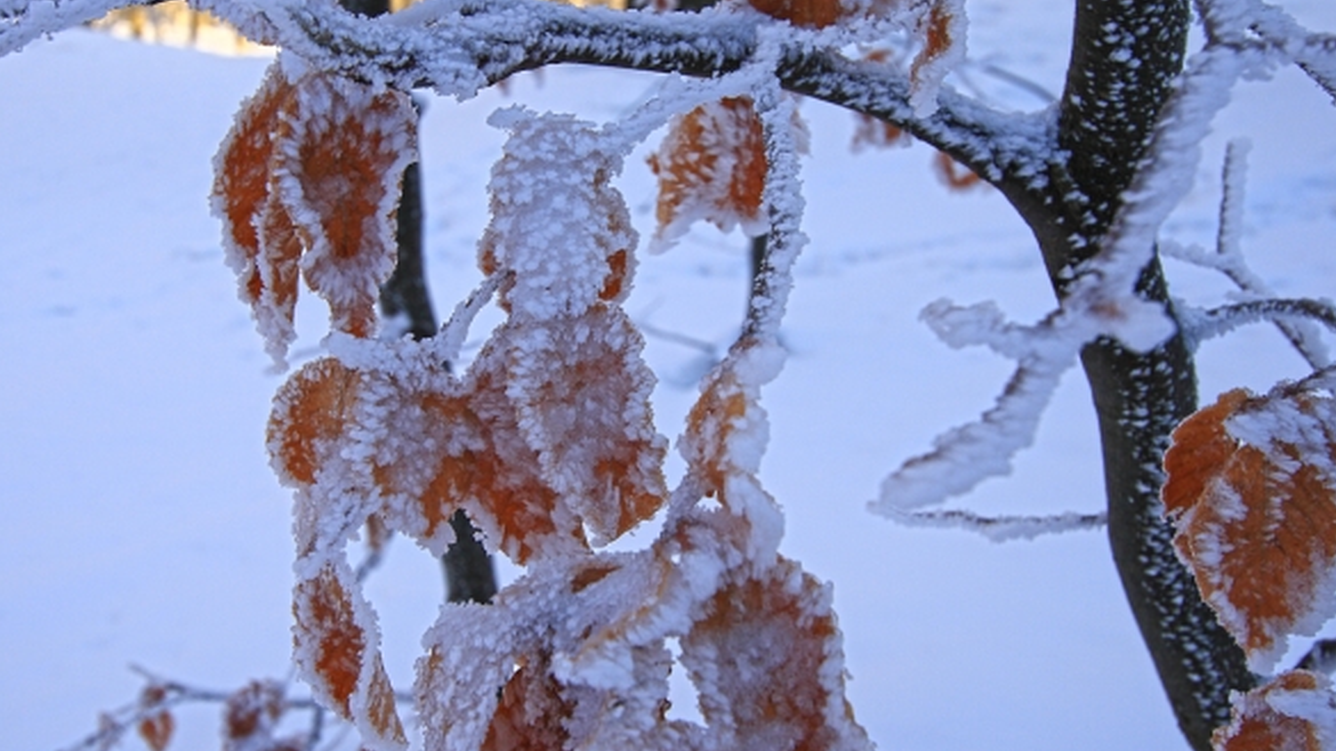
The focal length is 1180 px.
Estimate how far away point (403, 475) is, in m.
0.28
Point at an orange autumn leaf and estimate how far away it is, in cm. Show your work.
Position in the image: (261, 211)
Edges: (270, 67), (277, 361)
Size in pixels = √((277 - 270)² + (361 - 67)²) = 294 px
True size ≈ 7.5 cm
Distance = focal length × true size / size in pixels = 1180 × 7.5 / 294 = 30.1 cm
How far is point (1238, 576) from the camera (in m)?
0.28
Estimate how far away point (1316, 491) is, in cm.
27.6
